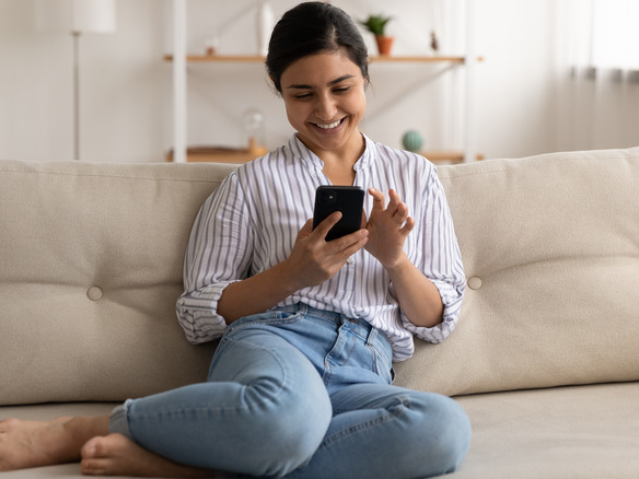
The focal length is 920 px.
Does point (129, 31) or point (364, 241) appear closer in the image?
point (364, 241)

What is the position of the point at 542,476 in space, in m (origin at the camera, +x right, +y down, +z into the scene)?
(0.30, 0.32, 1.26)

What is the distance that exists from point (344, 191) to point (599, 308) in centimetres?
59

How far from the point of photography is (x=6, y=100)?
180 inches

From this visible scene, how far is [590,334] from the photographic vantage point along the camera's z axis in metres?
1.68

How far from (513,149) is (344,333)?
3.51m

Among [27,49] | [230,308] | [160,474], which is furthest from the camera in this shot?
[27,49]

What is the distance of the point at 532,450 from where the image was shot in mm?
1361

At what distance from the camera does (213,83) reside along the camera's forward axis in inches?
184

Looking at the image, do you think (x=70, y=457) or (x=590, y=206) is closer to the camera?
(x=70, y=457)

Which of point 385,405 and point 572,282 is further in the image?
point 572,282

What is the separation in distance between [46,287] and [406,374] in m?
0.65

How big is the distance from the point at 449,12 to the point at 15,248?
140 inches

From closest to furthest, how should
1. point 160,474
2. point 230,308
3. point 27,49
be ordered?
point 160,474 < point 230,308 < point 27,49

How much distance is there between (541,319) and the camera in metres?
1.68

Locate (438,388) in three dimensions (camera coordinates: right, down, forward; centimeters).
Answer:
(21, 26, 162)

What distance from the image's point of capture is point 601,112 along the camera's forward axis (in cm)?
397

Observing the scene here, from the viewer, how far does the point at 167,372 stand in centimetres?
158

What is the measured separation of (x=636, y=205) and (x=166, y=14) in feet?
10.9

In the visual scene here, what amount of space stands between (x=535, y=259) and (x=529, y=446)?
0.44 m

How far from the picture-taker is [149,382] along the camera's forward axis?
1.57 meters

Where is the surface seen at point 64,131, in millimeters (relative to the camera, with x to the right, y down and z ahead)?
(-1301, -549, 4642)

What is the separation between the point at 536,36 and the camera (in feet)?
15.5
